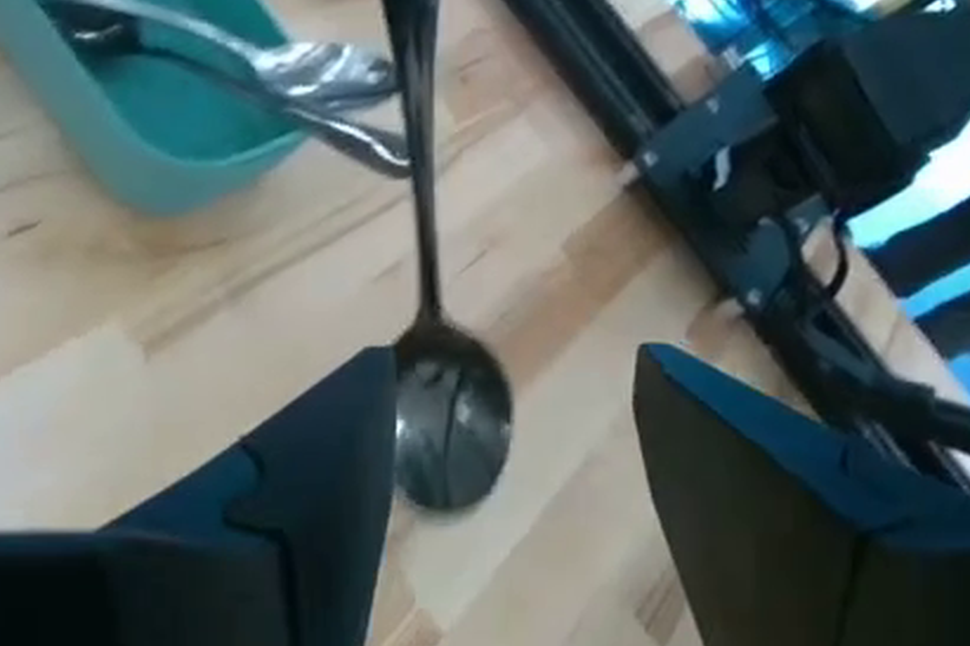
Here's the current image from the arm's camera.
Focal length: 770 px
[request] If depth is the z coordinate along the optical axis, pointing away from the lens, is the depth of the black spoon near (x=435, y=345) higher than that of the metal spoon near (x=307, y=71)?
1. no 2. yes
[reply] 1
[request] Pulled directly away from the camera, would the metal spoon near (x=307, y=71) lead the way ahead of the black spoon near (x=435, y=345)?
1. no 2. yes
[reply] 2
